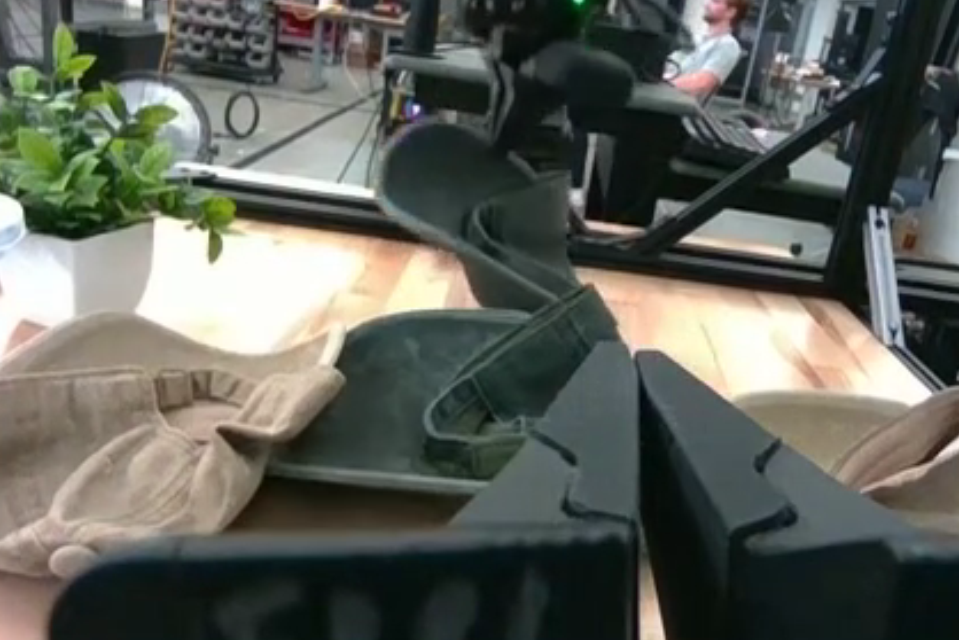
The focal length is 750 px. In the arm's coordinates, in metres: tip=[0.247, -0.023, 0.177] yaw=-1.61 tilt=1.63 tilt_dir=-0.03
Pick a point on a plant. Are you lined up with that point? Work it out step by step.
Plant: at (65, 150)
Spot straight below the gripper: below the picture
Offset right in the picture ≈ -0.301 m
Offset up in the picture ≈ 0.325 m
Picture right, in the arm's axes = (cos(yaw), sin(yaw)) = (cos(-1.61), sin(-1.61)) = (-0.039, -0.999)
Picture up, in the arm's axes = (-sin(yaw), cos(yaw)) = (0.999, -0.039)
Move = offset right × picture right + offset up × picture up = -0.301 × (-0.039, -0.999) + 0.325 × (0.999, -0.039) = (0.336, 0.288) m
New position = tip + move = (0.247, -0.023) + (0.336, 0.288) = (0.583, 0.265) m
Distance to move = √(0.336² + 0.288²) = 0.443 m
Lined up (within 0.02 m)? 0.443 ≥ 0.02, so no
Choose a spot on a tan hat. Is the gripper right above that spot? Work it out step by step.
Tan hat: at (136, 418)
Spot straight below the gripper: below the picture
Offset right in the picture ≈ -0.196 m
Offset up in the picture ≈ 0.214 m
Picture right, in the arm's axes = (cos(yaw), sin(yaw)) = (cos(-1.61), sin(-1.61)) = (-0.039, -0.999)
Picture up, in the arm's axes = (-sin(yaw), cos(yaw)) = (0.999, -0.039)
Move = offset right × picture right + offset up × picture up = -0.196 × (-0.039, -0.999) + 0.214 × (0.999, -0.039) = (0.221, 0.187) m
New position = tip + move = (0.247, -0.023) + (0.221, 0.187) = (0.468, 0.164) m
Distance to move = √(0.221² + 0.187²) = 0.289 m
Lined up (within 0.02 m)? 0.289 ≥ 0.02, so no
